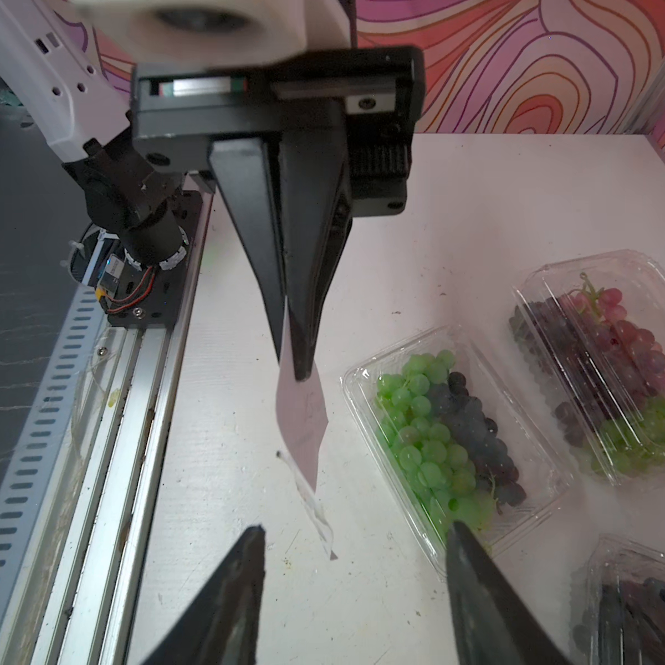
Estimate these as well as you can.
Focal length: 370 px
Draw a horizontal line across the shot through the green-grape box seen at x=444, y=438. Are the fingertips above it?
No
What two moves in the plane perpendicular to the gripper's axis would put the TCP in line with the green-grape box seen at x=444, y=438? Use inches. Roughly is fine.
Right: 3 in; down: 5 in
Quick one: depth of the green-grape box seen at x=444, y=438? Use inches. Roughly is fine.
12 in
